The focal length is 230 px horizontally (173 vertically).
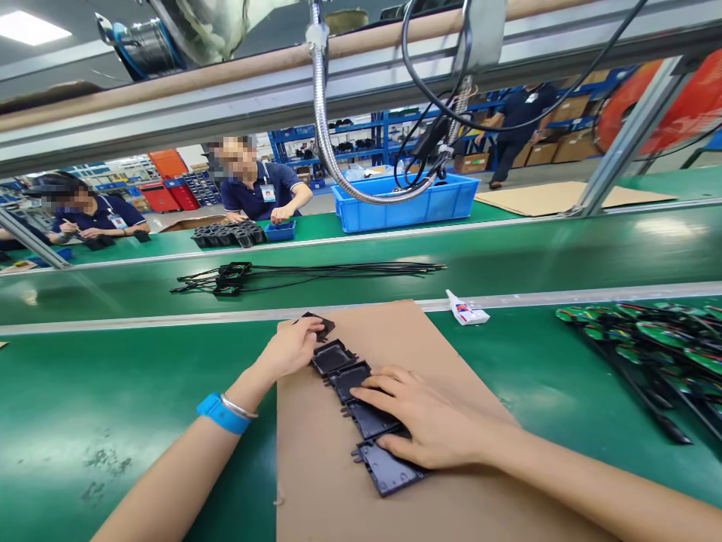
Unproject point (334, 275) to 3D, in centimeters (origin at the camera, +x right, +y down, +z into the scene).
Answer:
(-7.7, 1.8, 65.7)

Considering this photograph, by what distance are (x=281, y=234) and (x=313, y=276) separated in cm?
36.9

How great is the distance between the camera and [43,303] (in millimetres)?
1008

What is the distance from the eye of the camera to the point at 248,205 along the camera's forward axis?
1.22 meters

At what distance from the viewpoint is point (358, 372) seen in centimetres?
38.0

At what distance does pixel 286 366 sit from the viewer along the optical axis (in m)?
0.30

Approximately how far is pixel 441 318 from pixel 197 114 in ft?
1.85

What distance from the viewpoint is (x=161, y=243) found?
1264 mm

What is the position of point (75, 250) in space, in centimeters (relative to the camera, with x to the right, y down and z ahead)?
(-153.2, -14.5, 95.8)

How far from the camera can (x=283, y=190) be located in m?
1.16

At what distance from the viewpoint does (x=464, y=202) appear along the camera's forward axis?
0.93 m

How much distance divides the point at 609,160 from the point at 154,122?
1068 mm

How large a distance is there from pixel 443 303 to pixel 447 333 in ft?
0.30

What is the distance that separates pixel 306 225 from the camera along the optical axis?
110.1cm

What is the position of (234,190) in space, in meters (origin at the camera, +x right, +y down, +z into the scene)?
(-0.695, -0.596, 1.167)

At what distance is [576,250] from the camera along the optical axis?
1.05 metres
